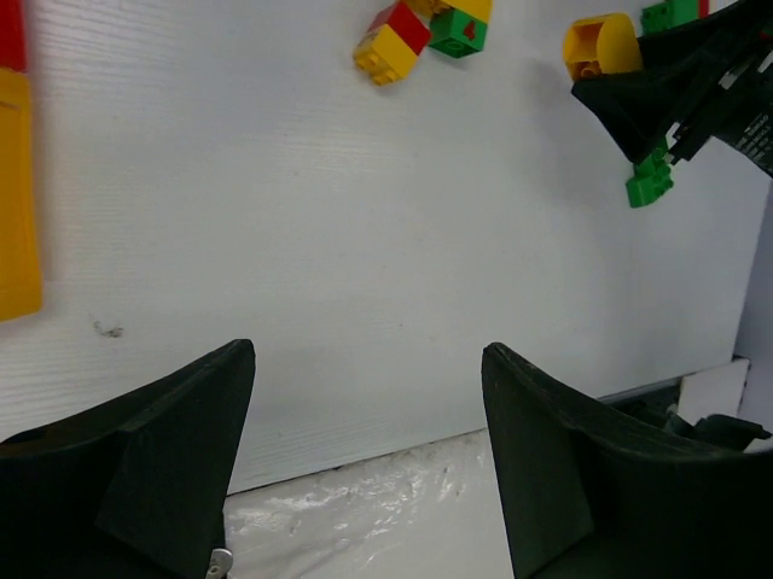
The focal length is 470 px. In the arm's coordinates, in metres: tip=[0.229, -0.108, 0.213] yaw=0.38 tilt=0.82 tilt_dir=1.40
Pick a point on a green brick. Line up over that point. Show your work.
Green brick: pixel (457, 33)
Going straight down, the gripper lands at: (228, 267)
Offset right in the image ≈ 0.158 m
Offset up in the image ≈ 0.161 m
Image right, in the arm's axes = (cos(yaw), sin(yaw)) = (cos(0.38), sin(0.38)) = (0.929, 0.371)
Image up, in the arm's axes = (-sin(yaw), cos(yaw)) = (-0.371, 0.929)
Move = offset right × image right + offset up × image up = 0.158 × (0.929, 0.371) + 0.161 × (-0.371, 0.929) = (0.087, 0.208) m
New position = tip + move = (0.229, -0.108) + (0.087, 0.208) = (0.316, 0.100) m
Length of the move = √(0.087² + 0.208²) = 0.225 m
Lined up before moving (within 0.02 m)? 0.225 ≥ 0.02, so no
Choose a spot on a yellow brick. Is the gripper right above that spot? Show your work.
Yellow brick: pixel (382, 54)
Going straight down, the gripper lands at: (228, 267)
Offset right in the image ≈ 0.099 m
Offset up in the image ≈ 0.139 m
Image right, in the arm's axes = (cos(yaw), sin(yaw)) = (cos(0.38), sin(0.38)) = (0.929, 0.371)
Image up, in the arm's axes = (-sin(yaw), cos(yaw)) = (-0.371, 0.929)
Move = offset right × image right + offset up × image up = 0.099 × (0.929, 0.371) + 0.139 × (-0.371, 0.929) = (0.040, 0.166) m
New position = tip + move = (0.229, -0.108) + (0.040, 0.166) = (0.269, 0.058) m
Length of the move = √(0.040² + 0.166²) = 0.171 m
Lined up (within 0.02 m)? 0.171 ≥ 0.02, so no
